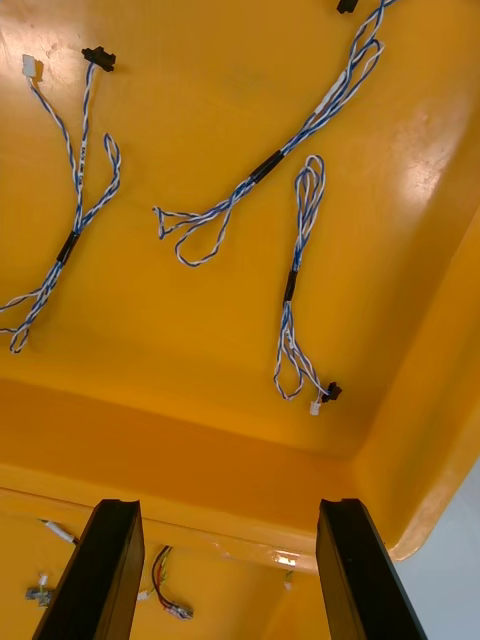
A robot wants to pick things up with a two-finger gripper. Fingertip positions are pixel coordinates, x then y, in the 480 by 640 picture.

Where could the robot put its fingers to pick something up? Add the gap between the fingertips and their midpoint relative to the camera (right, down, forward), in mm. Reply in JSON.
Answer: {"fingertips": [[93, 92], [110, 27]], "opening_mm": 29, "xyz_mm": [-62, -124, 187]}

